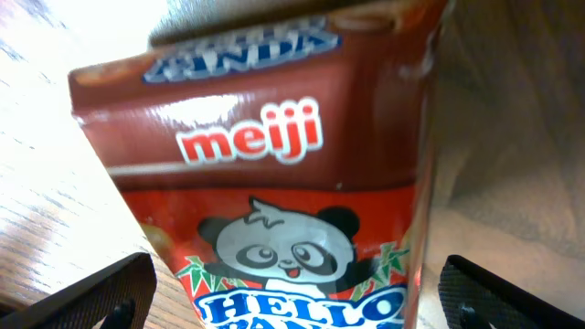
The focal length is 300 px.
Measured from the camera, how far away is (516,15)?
0.262ft

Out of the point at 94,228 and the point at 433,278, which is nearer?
the point at 94,228

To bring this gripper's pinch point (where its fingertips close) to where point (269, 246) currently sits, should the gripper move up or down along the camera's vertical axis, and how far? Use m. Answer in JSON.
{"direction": "up", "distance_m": 0.016}

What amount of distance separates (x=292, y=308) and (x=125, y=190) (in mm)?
49

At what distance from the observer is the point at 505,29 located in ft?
0.268

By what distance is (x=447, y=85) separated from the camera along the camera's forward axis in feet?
0.294

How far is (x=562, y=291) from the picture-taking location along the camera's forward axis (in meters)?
0.153

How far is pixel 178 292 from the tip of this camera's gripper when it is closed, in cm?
7.0

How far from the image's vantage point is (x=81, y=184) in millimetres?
101

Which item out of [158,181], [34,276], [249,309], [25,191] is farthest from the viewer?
[34,276]

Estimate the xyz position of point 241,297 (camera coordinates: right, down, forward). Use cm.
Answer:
(-1.4, 3.4, 7.7)

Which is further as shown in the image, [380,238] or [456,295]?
[456,295]

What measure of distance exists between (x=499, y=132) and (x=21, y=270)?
19.2 centimetres

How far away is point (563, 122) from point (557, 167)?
2.0 centimetres

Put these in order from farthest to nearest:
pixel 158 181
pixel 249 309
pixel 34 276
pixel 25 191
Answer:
1. pixel 34 276
2. pixel 25 191
3. pixel 249 309
4. pixel 158 181

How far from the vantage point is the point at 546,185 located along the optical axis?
4.46 inches

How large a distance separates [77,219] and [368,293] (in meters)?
0.106

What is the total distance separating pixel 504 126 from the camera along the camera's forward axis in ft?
0.323

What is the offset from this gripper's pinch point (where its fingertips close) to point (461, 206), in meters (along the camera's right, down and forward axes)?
(0.067, -0.017, 0.022)

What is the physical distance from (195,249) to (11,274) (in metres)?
0.114

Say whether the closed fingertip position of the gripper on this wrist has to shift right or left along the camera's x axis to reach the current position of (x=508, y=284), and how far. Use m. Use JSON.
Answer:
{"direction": "right", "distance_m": 0.052}

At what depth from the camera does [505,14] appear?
0.080 m

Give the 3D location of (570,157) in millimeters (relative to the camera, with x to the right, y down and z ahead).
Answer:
(100, -3, 107)

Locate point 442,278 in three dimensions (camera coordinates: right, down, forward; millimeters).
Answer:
(47, 36, 94)

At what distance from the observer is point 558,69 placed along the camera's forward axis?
89 millimetres

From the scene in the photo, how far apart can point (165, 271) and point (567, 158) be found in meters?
0.163
